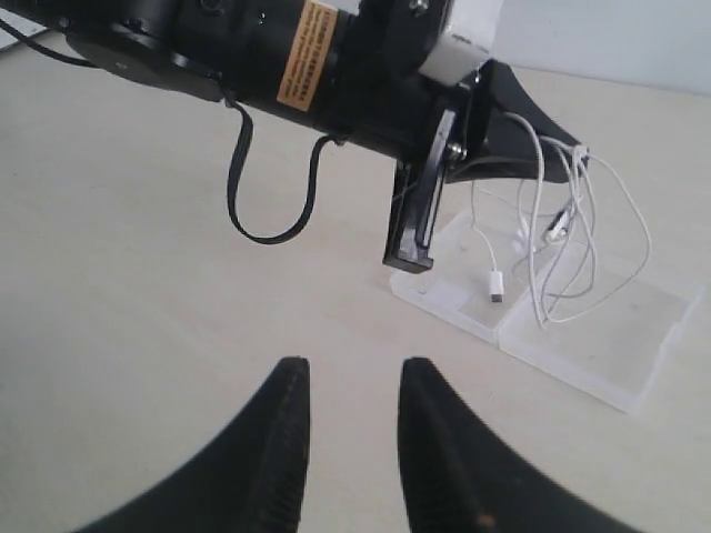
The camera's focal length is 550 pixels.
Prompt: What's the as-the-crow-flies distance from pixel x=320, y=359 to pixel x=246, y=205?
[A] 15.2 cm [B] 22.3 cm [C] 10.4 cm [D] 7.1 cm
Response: B

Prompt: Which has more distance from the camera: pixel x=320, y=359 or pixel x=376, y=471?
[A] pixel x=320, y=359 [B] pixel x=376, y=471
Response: A

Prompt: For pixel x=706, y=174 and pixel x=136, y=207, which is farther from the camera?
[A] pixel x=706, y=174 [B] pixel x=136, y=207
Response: B

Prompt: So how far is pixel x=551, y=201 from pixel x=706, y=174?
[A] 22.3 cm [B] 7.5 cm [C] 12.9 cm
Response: C

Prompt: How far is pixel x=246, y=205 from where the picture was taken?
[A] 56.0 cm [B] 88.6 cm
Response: A

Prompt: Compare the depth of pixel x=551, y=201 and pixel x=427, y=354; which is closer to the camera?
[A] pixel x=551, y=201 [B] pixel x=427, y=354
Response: B

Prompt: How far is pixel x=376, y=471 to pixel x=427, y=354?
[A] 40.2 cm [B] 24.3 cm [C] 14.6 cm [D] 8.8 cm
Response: D

